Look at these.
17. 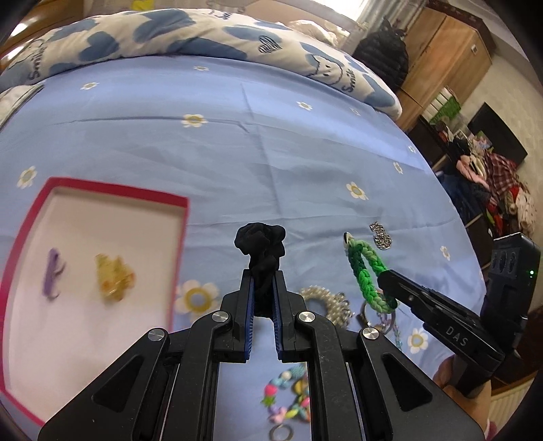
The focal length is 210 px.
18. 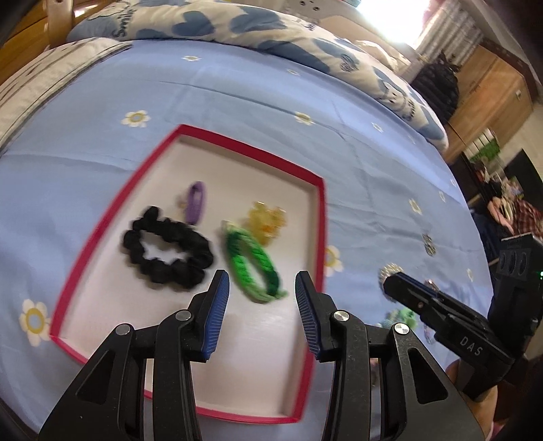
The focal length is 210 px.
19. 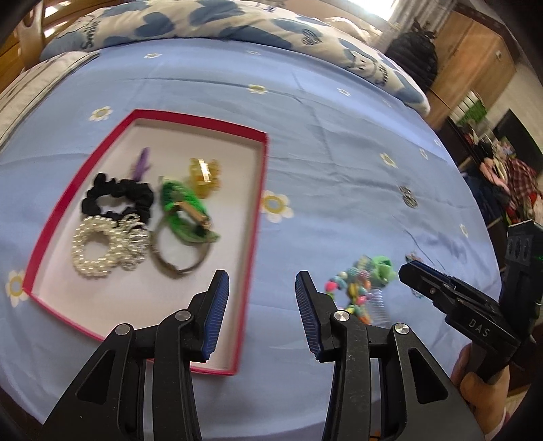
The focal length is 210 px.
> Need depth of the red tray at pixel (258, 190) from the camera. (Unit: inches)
9.1 inches
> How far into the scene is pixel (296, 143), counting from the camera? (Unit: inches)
12.6 inches
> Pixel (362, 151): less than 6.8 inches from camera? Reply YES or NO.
NO
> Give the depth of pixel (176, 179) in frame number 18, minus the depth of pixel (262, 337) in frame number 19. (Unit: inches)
2.5 inches
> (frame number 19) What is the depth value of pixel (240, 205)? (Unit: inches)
9.2 inches
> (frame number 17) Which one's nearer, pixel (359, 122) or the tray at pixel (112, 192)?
The tray at pixel (112, 192)
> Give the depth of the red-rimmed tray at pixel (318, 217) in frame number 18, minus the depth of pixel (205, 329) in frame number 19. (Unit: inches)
7.1 inches
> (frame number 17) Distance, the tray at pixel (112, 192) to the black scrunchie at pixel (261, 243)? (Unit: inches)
7.9 inches
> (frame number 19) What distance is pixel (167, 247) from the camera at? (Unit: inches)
7.3 inches
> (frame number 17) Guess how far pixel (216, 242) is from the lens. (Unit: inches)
9.0 inches
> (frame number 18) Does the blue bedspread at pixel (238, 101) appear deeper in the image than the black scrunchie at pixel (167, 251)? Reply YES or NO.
YES
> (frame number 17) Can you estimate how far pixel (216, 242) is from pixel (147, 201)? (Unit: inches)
3.7 inches
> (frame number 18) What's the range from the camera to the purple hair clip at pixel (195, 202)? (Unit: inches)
7.9 inches
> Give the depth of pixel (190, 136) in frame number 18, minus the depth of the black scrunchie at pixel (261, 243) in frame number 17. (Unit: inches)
5.5 inches
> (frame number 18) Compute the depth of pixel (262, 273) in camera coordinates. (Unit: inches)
8.0 inches
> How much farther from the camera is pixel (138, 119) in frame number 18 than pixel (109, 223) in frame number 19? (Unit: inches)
3.8 inches
